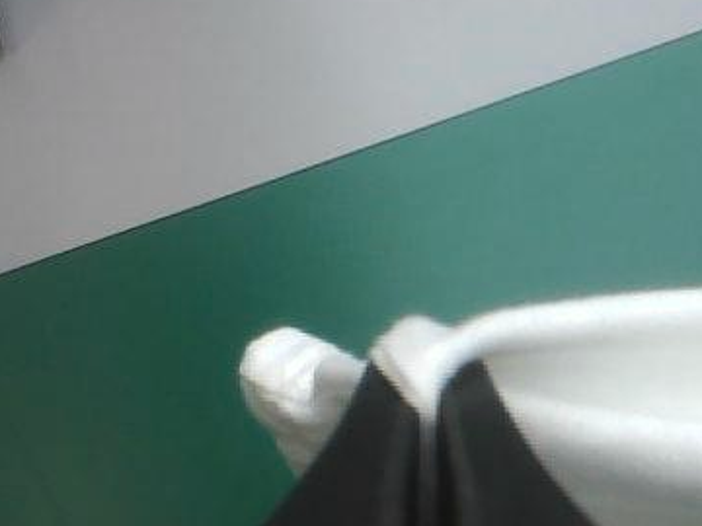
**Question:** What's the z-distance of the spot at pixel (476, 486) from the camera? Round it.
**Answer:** Estimated at 9 centimetres.

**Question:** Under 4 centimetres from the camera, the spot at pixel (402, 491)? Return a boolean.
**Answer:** false

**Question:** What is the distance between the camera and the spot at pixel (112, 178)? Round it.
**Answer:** Its depth is about 182 centimetres.

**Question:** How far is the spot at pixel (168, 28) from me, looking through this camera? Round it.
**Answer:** I'd say 202 centimetres.

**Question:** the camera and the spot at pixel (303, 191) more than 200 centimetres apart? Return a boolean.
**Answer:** false

